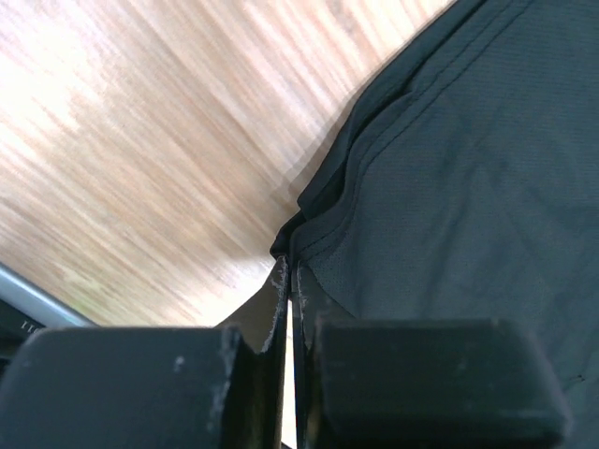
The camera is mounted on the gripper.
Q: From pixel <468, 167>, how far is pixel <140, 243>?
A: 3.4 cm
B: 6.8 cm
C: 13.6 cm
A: C
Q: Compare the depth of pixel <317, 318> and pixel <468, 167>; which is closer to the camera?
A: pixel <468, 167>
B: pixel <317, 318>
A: B
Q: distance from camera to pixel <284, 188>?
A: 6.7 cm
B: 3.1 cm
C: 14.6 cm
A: C
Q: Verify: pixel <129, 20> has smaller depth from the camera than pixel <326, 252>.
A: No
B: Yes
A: B
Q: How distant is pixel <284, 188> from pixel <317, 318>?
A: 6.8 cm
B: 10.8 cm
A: A
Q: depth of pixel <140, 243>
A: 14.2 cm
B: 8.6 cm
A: A
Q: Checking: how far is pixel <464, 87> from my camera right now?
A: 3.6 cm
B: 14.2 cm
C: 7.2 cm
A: B
